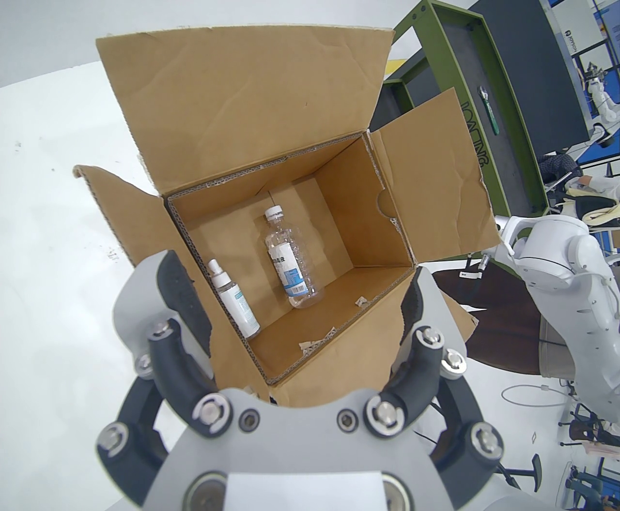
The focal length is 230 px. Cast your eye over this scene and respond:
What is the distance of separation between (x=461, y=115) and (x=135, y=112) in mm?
359

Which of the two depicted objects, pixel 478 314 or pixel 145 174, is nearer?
pixel 145 174

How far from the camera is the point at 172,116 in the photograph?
0.595 ft

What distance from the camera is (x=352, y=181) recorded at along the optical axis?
16.16 inches

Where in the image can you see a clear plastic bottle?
(289, 263)

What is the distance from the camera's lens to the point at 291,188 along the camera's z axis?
461mm

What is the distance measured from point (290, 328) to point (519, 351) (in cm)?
68.4

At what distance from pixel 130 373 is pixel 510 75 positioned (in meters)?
1.409

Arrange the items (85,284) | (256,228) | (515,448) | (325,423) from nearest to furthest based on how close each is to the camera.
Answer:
(325,423), (85,284), (256,228), (515,448)

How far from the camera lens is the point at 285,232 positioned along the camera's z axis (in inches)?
15.89

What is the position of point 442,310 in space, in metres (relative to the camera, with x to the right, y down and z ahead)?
(0.059, 0.022, 0.096)

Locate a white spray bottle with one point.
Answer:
(231,302)

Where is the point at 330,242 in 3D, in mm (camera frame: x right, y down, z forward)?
(62, -32, 496)

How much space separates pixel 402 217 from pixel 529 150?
709 millimetres

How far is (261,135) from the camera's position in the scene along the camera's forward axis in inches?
9.63

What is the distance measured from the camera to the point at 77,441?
0.935 ft

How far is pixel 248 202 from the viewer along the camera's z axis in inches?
16.47

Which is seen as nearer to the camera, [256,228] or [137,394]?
[137,394]

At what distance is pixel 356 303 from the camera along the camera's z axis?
345mm
